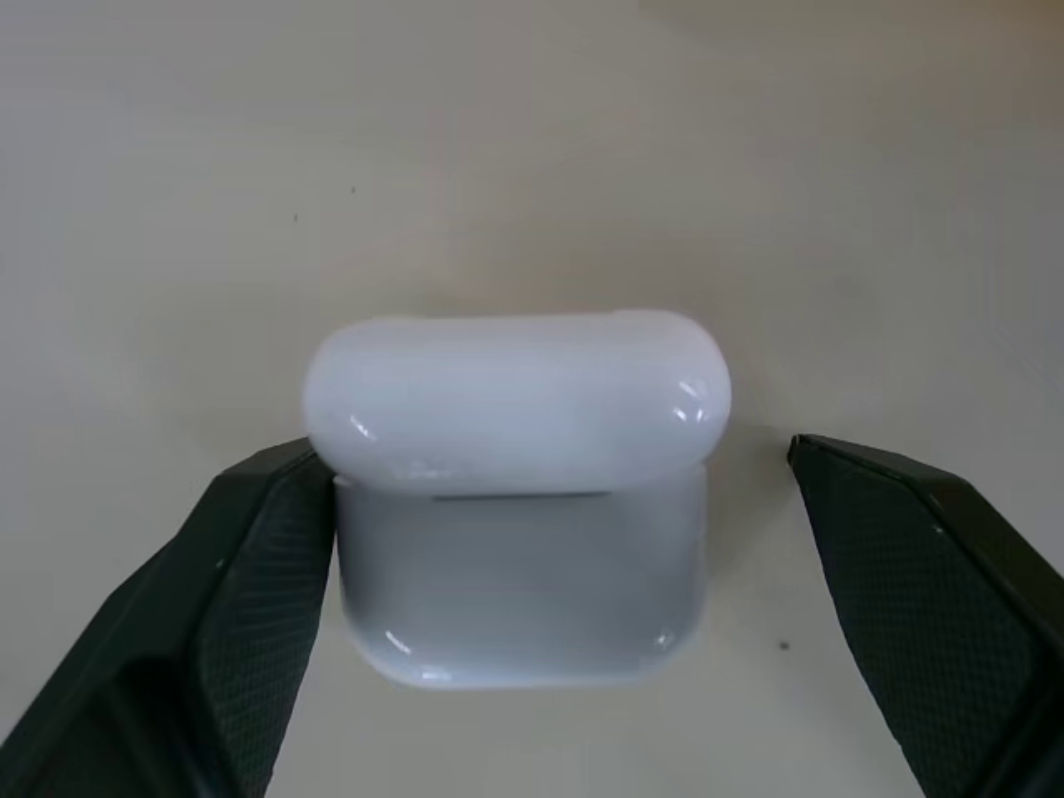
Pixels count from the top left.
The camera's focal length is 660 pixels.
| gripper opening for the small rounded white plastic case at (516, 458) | 4.6 cm. |
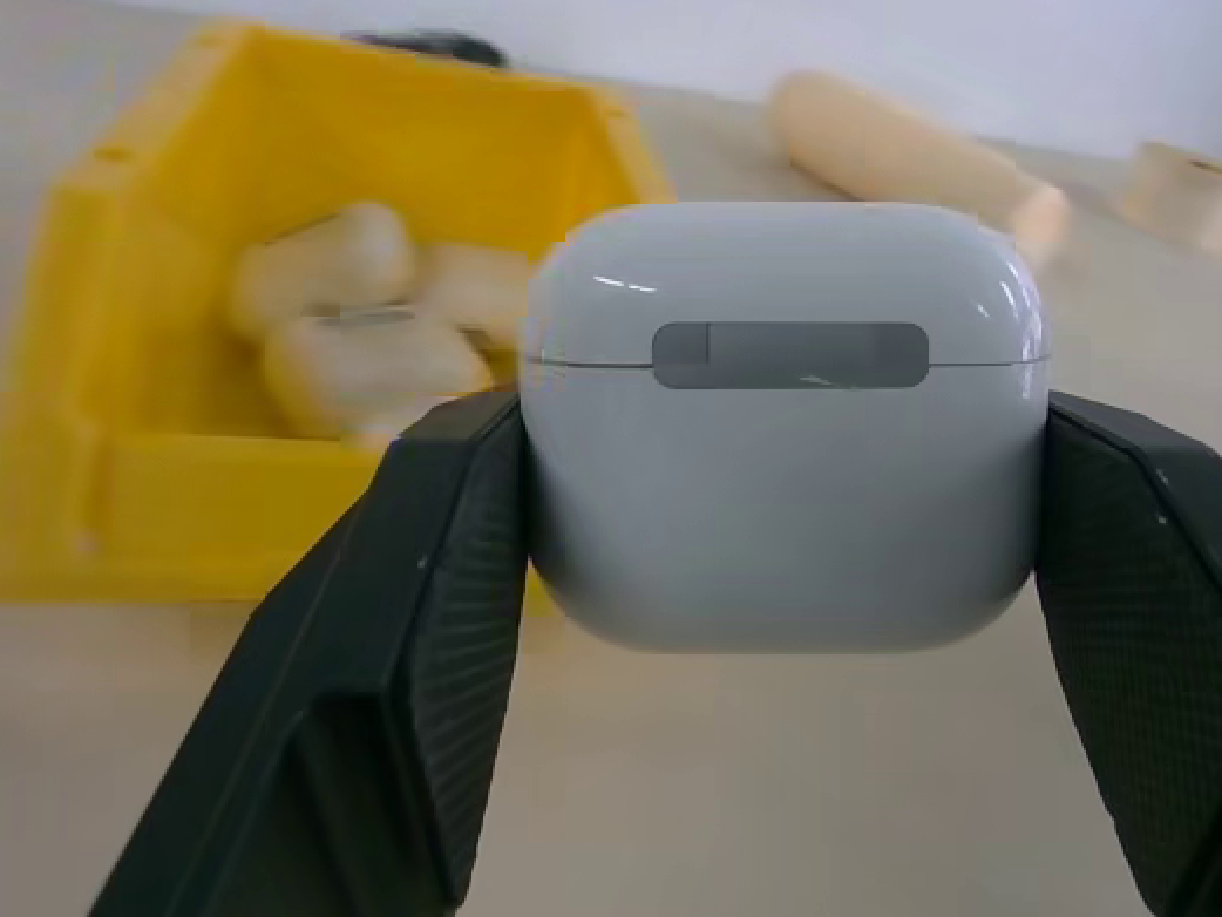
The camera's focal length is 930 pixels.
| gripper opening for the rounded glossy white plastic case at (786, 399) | 4.9 cm. |
